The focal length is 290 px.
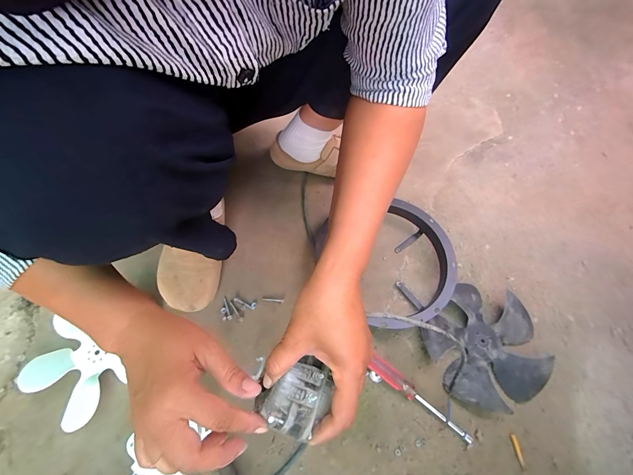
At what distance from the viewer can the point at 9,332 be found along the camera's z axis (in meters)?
0.45

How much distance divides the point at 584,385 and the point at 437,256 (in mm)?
287

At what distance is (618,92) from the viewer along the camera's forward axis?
29.80 inches

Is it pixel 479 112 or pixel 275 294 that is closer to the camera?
pixel 275 294

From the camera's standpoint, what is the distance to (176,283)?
459mm

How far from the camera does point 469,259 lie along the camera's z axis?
1.787ft

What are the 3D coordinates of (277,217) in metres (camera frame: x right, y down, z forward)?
(-0.077, -0.040, 0.566)

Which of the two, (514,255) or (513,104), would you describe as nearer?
(514,255)

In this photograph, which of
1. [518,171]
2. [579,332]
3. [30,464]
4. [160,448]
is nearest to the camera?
[160,448]

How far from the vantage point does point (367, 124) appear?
266mm

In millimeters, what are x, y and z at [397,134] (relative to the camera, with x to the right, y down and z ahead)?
(76, -96, 268)

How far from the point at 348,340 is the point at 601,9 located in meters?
1.36

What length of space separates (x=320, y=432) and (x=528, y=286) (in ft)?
1.56

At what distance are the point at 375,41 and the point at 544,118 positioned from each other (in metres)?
0.72

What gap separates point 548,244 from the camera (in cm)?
55.7

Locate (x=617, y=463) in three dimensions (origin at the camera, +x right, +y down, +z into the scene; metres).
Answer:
(0.427, 0.320, 0.408)

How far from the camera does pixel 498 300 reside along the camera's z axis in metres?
0.51

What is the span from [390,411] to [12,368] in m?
0.57

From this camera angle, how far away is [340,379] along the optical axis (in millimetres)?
242

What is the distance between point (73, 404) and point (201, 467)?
31.3cm

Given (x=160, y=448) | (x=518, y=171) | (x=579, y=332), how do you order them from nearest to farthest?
(x=160, y=448) < (x=579, y=332) < (x=518, y=171)

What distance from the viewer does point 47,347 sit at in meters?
0.45

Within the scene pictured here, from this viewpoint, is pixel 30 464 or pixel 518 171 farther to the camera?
pixel 518 171
